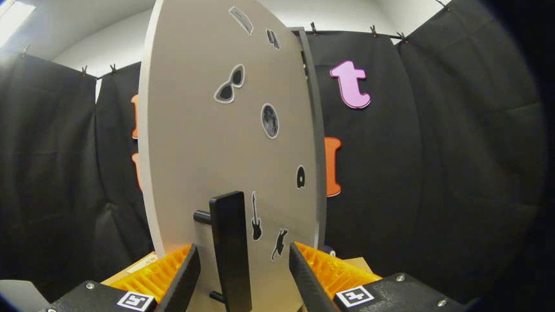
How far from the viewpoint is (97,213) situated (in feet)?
2.503

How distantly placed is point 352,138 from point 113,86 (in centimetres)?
129.0

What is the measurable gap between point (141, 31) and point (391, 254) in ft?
6.847

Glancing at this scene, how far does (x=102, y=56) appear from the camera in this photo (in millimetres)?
890

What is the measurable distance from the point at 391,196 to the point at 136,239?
1.293 metres

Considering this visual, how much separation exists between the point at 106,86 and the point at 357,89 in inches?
53.15

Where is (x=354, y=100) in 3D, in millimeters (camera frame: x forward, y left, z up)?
(881, -354, 282)

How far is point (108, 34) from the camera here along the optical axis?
91.0 cm

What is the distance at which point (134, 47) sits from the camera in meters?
0.902

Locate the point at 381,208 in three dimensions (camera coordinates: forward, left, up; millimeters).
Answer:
(856, -484, -267)

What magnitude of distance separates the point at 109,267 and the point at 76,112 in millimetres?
1016

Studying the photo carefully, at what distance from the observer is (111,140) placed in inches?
33.29

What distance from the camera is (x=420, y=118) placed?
0.837 metres

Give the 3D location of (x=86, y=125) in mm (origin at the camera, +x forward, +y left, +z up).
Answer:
(778, 1015, 206)

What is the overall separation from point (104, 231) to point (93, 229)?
63 mm

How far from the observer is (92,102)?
2.687 ft

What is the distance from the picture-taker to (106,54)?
0.892 metres

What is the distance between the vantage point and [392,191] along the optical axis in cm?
85.1
